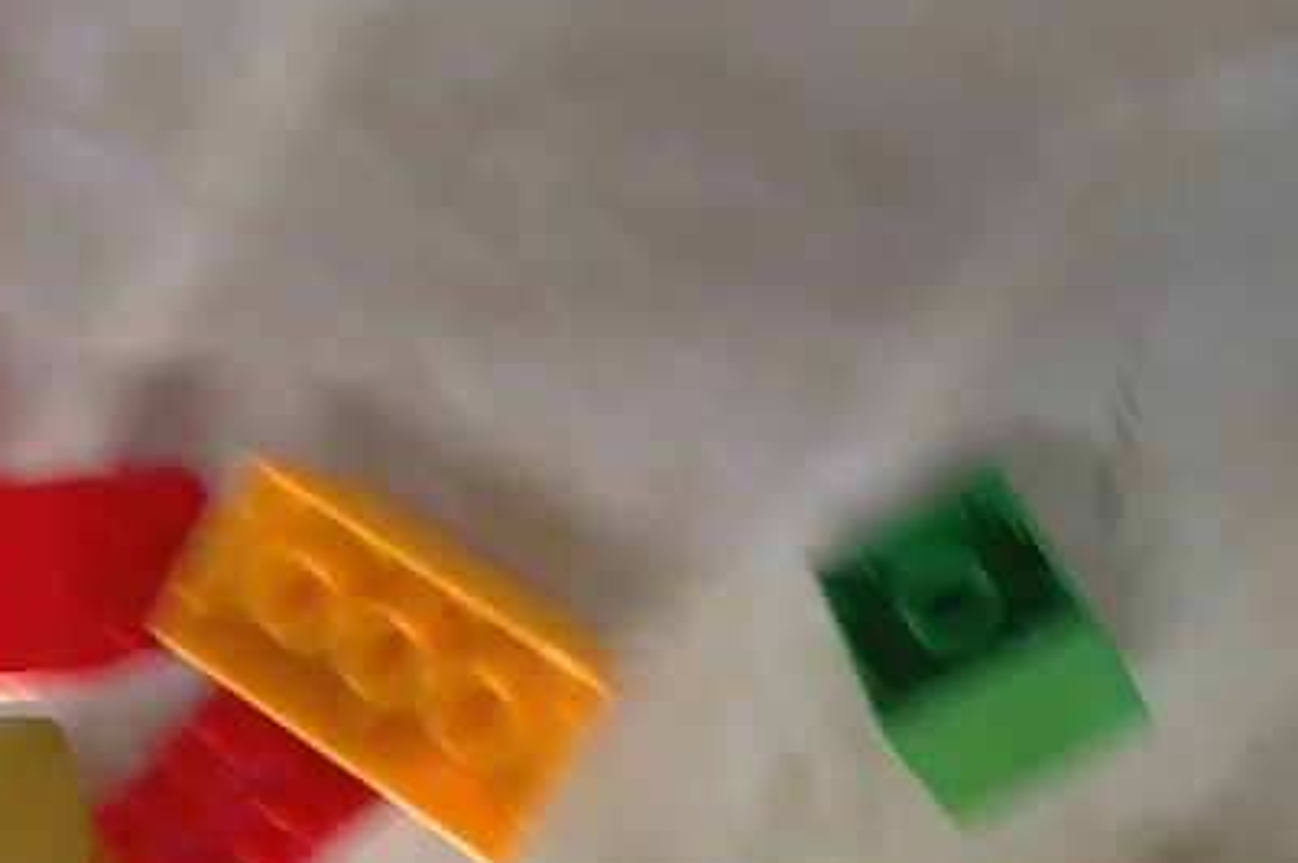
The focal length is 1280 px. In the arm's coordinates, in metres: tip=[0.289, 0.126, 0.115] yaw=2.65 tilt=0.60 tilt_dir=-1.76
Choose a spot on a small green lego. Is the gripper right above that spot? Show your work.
Small green lego: pixel (984, 640)
Going straight down, the gripper lands at: (831, 619)
Error right in the image ≈ 0.022 m
Error up in the image ≈ -0.002 m
Image right, in the arm's axes = (cos(yaw), sin(yaw)) = (cos(2.65), sin(2.65)) = (-0.882, 0.472)
Image up, in the arm's axes = (-sin(yaw), cos(yaw)) = (-0.472, -0.882)
Move = error right × image right + error up × image up = 0.022 × (-0.882, 0.472) + (-0.002) × (-0.472, -0.882) = (-0.018, 0.012) m
Target = tip + move = (0.289, 0.126) + (-0.018, 0.012) = (0.271, 0.138) m
Length of the move = √((-0.018)² + 0.012²) = 0.022 m
Lined up (within 0.02 m)? 0.022 ≥ 0.02, so no
